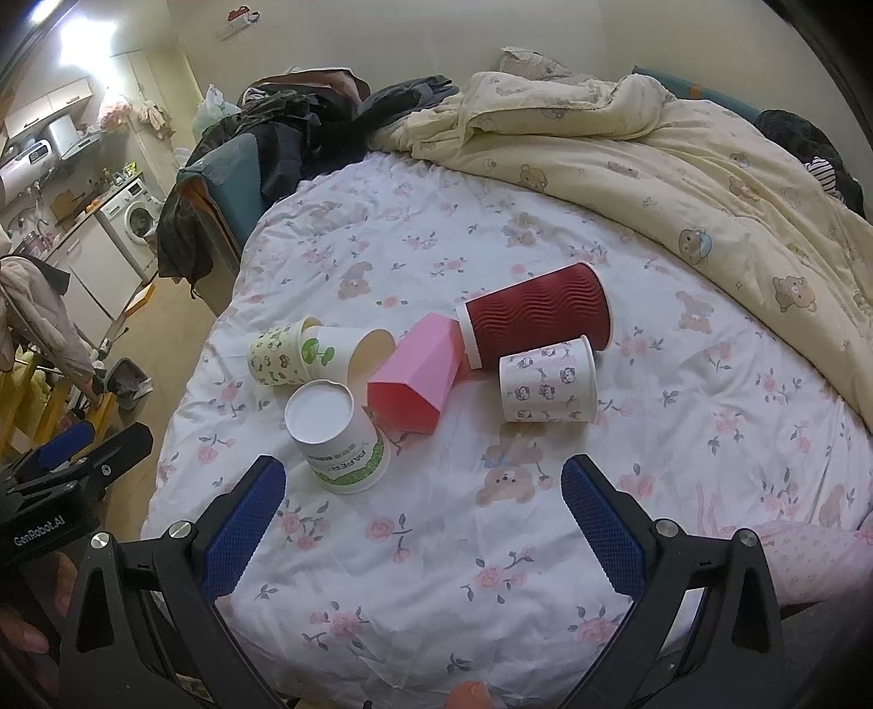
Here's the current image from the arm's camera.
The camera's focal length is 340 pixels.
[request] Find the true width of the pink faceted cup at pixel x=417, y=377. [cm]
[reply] 5.7 centimeters
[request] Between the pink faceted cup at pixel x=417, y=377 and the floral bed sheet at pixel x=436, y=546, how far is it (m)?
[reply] Close to 0.126 meters.
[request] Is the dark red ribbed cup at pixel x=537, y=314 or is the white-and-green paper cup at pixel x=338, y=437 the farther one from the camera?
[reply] That's the dark red ribbed cup.
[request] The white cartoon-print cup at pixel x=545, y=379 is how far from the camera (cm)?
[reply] 23.0 centimeters, roughly.
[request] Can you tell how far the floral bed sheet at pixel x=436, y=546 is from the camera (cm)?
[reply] The camera is 21.4 centimeters from the floral bed sheet at pixel x=436, y=546.
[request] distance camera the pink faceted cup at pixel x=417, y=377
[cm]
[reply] Its depth is about 24.9 centimeters.
